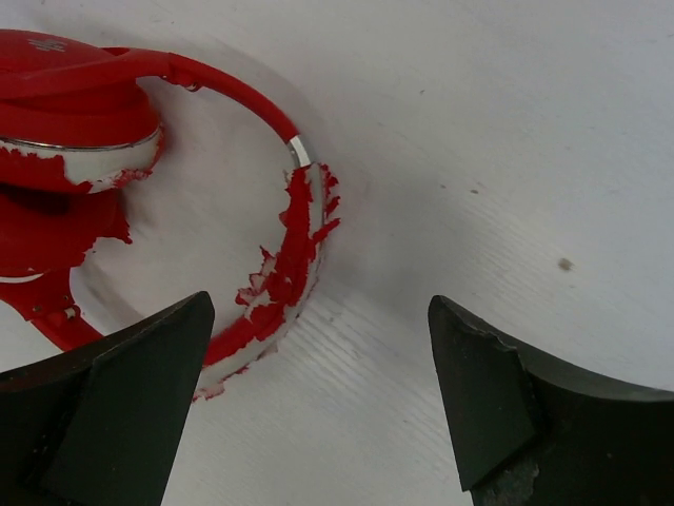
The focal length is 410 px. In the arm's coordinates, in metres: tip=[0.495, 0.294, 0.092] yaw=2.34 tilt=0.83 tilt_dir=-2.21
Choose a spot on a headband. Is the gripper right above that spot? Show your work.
Headband: pixel (289, 248)
Going straight down, the gripper lands at: (348, 282)
Gap right in the image ≈ -0.024 m
Gap up in the image ≈ 0.019 m
Image right, in the arm's axes = (cos(yaw), sin(yaw)) = (cos(2.34), sin(2.34)) = (-0.696, 0.718)
Image up, in the arm's axes = (-sin(yaw), cos(yaw)) = (-0.718, -0.696)
Move = gap right * image right + gap up * image up = -0.024 * (-0.696, 0.718) + 0.019 * (-0.718, -0.696) = (0.003, -0.030) m
Goal = tip + move = (0.495, 0.294) + (0.003, -0.030) = (0.498, 0.264) m
Distance to move = sqrt(0.003^2 + (-0.030)^2) = 0.030 m
Lined up (within 0.02 m)? 0.030 >= 0.02, so no
